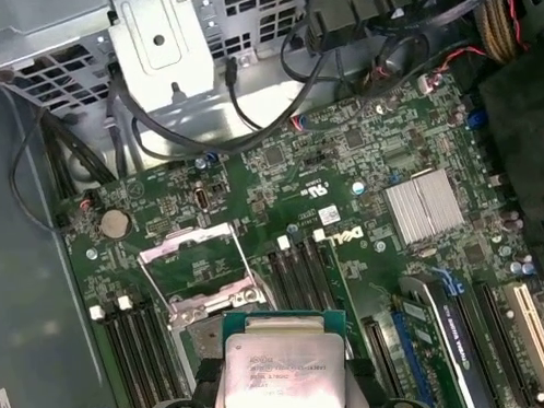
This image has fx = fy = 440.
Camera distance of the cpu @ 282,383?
That's 147 mm.
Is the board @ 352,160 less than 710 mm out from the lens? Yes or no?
Yes
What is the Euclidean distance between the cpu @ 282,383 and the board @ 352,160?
About 197 mm apart.
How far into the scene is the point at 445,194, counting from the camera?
Close to 303 mm.
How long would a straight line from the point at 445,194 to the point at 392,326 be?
Around 99 mm, point to point.
